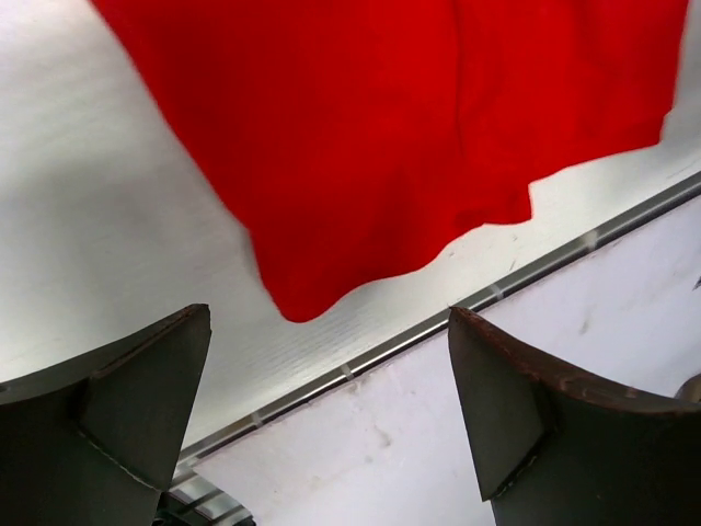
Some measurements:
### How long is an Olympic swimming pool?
50 metres

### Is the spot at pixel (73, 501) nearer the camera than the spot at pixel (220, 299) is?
yes

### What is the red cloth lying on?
A pale, whitish surface

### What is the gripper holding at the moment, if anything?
Nothing; it's empty

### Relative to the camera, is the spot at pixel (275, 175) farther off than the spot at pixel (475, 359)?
yes

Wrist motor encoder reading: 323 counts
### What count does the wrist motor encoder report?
The wrist motor encoder reports 323 counts.

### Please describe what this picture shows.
A wrist camera looks past two dark gripper fingers at a piece of red fabric on a pale surface, with a thin metal rail running diagonally along the surface's edge.

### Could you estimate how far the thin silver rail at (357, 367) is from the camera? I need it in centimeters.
23.0 cm

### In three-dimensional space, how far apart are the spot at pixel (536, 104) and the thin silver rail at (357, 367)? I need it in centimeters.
15.0 cm

